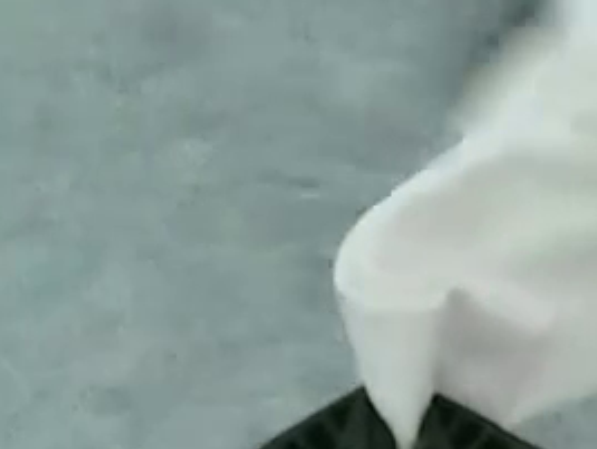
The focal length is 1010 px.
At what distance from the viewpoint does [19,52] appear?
24.5 cm

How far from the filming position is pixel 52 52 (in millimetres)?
243

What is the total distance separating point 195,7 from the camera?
23.1 centimetres

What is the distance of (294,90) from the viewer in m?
0.23

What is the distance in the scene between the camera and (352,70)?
22.5 centimetres

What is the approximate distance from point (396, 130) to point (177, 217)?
58 millimetres

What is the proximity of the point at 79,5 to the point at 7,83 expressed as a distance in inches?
1.05

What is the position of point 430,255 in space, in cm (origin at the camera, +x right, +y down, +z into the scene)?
(1.9, 0.5, 15.0)

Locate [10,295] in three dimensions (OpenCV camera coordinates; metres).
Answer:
(-0.070, 0.018, 0.265)

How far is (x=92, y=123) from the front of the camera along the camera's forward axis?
247mm

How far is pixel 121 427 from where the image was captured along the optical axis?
26.7cm

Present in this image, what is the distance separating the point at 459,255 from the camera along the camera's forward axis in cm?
15.0

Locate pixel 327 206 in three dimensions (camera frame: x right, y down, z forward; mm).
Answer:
(7, -4, 236)

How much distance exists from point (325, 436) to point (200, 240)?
0.13 m

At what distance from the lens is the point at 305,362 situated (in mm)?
248
